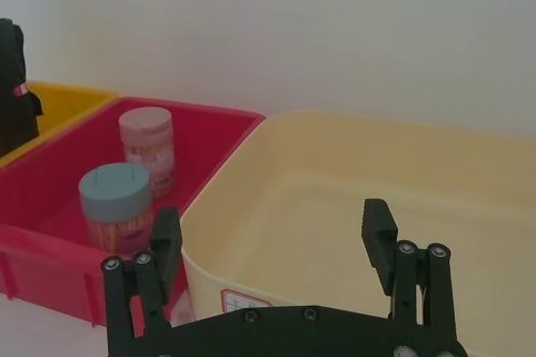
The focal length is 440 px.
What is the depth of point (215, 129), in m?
0.461
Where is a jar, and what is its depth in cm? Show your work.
Location: (147, 126)
Edges: (124, 155), (172, 150)
Size in the image = sqrt((172 - 124)**2 + (155 - 150)**2) = 48 px
Real size ~ 4.4 cm
Distance = focal length * real size / size in the image = 440 * 4.4 / 48 = 40.3 cm
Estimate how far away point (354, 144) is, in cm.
43.9
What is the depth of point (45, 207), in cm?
39.3
